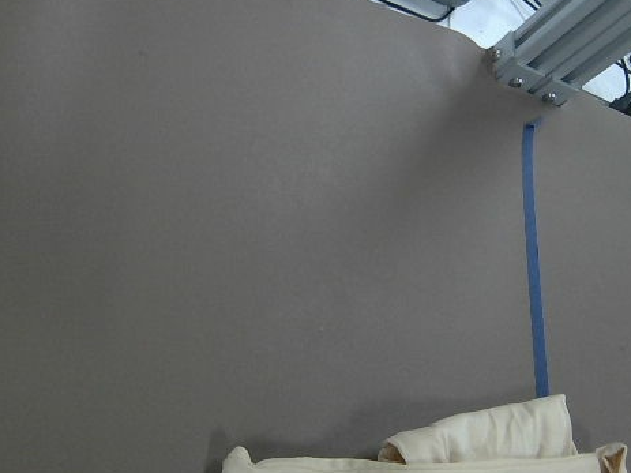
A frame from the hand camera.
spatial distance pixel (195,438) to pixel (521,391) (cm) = 20
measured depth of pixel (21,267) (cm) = 29
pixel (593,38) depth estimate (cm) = 43
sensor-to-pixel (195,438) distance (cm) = 29
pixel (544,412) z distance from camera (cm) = 38
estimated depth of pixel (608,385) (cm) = 42
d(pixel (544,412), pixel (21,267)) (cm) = 30
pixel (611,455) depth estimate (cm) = 39
